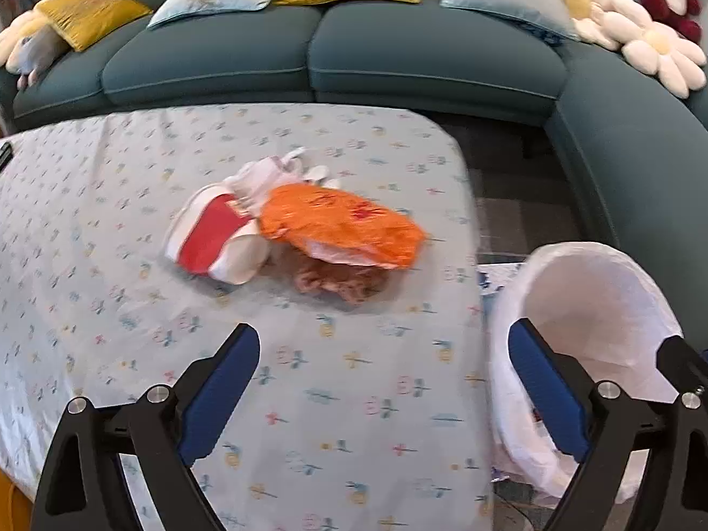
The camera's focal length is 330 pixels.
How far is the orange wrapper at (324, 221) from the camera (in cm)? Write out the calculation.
Real span ~ 13.4 cm
Endpoints: (267, 201), (416, 255)
Apparent span = sqrt((416 - 267)**2 + (255 - 201)**2) = 158 px
Distance from the camera = focal length * real span / apparent span = 330 * 13.4 / 158 = 28.0 cm
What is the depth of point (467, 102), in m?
0.846
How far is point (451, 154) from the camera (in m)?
0.393
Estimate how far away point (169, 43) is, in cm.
69.5
